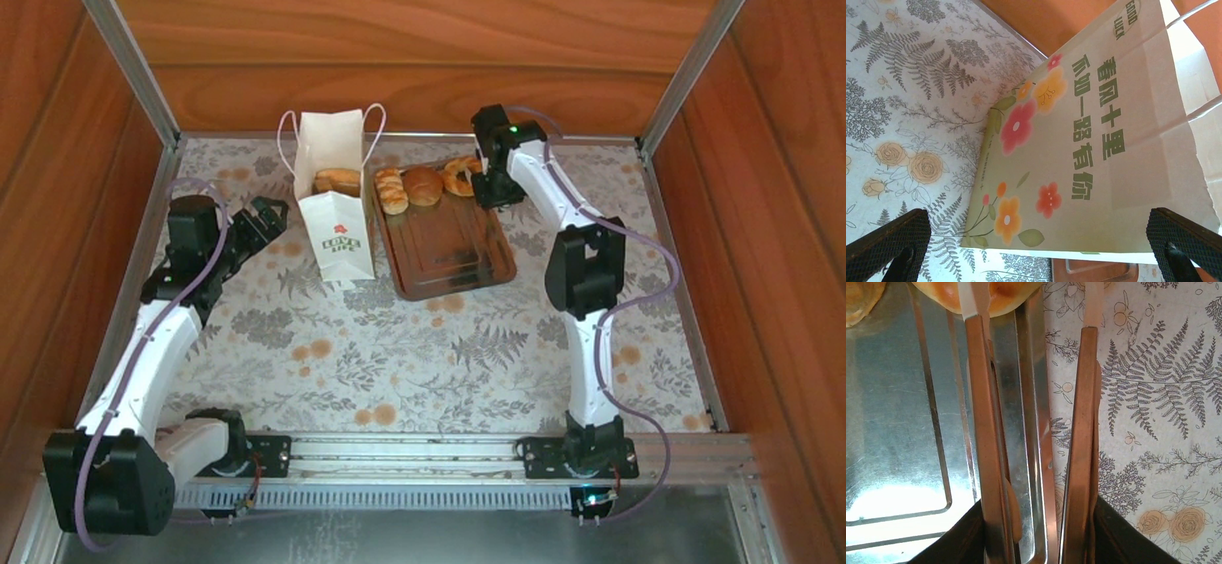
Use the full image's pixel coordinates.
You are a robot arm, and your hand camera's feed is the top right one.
Input: In this picture, how far from the camera is the bag near <1093, 147> in centimetres?
Output: about 17.0 cm
Input: Looking at the image, how far left or right of the fingertips is the bag near <1093, 147> in centimetres?
Output: 4.1 cm right
